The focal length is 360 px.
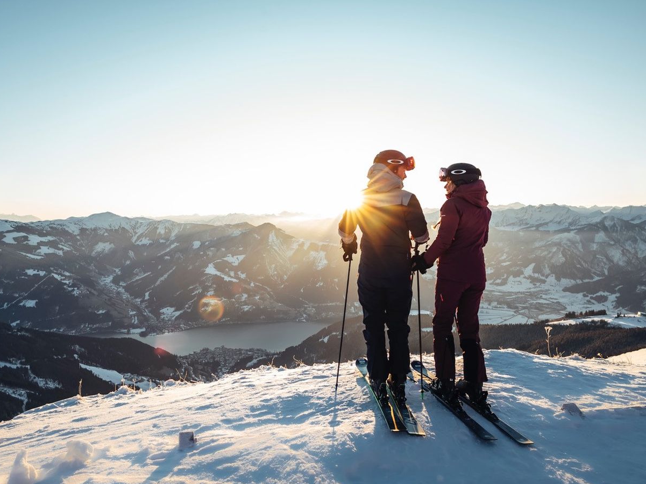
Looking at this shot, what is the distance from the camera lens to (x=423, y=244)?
5.70 m

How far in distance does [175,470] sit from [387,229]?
3976mm

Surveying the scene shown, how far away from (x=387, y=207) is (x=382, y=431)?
3.11m

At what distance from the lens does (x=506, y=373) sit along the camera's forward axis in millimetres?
6886

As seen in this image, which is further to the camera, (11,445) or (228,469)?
(11,445)

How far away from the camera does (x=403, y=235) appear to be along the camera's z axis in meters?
5.59

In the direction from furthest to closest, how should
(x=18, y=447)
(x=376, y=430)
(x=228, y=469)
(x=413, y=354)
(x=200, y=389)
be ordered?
(x=413, y=354) > (x=200, y=389) > (x=18, y=447) > (x=376, y=430) > (x=228, y=469)

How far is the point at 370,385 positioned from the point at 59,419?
5.99 metres

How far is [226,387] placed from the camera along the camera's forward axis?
24.9 feet

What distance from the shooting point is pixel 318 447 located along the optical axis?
3.75 meters

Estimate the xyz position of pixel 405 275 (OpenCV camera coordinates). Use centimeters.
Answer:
(128, 51, 555)

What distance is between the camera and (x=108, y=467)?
11.7ft

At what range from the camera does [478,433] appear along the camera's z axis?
406 cm

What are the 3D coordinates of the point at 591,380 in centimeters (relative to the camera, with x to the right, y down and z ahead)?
(487, 251, 645)

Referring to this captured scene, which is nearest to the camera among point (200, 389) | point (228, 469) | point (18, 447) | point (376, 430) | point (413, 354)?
point (228, 469)

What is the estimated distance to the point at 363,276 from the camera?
18.7 ft

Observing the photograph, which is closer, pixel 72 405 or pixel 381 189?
pixel 381 189

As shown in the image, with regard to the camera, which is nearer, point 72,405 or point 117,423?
point 117,423

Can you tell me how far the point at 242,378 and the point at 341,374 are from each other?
8.52ft

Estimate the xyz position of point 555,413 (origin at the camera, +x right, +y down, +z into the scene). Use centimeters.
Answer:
(310, 228, 474)

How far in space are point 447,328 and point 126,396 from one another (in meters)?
7.47

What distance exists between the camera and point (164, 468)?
348 cm

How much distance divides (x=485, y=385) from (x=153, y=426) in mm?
5276
